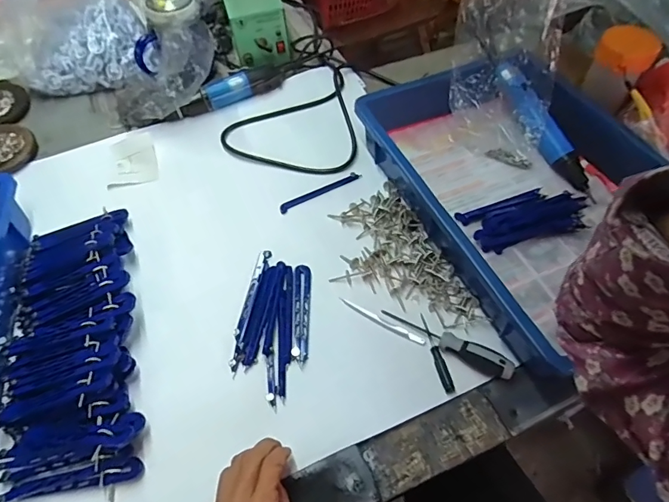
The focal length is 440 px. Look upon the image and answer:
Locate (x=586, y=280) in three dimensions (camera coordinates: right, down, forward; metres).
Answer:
(0.146, 0.017, 0.256)

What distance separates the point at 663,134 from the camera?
550 millimetres

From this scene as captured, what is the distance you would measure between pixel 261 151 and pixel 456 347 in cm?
41.5

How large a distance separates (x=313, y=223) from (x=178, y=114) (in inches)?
12.57

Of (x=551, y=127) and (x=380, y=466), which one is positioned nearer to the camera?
(x=380, y=466)

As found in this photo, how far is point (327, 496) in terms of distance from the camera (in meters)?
0.400

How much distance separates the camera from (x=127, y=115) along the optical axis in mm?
696

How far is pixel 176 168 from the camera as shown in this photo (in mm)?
667

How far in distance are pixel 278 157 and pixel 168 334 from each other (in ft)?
1.030

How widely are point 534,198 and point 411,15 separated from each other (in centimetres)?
89.6

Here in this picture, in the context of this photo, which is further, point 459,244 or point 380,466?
point 459,244

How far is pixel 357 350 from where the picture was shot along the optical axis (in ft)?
1.656

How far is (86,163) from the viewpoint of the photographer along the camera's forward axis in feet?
2.206

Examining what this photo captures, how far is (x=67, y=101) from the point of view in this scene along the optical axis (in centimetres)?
78.1

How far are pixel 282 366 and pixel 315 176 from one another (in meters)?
0.295

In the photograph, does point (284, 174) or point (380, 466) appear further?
point (284, 174)

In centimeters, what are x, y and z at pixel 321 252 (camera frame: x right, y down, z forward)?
(-1.6, 0.2, 56.4)

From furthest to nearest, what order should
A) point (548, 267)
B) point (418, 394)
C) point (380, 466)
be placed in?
point (548, 267) → point (418, 394) → point (380, 466)

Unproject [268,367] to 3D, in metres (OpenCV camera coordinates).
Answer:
(-0.071, 0.125, 0.476)

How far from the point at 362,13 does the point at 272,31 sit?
1.632 feet

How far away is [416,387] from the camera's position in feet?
1.560

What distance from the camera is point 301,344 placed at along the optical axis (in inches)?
19.47

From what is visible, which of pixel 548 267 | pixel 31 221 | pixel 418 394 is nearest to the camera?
pixel 418 394
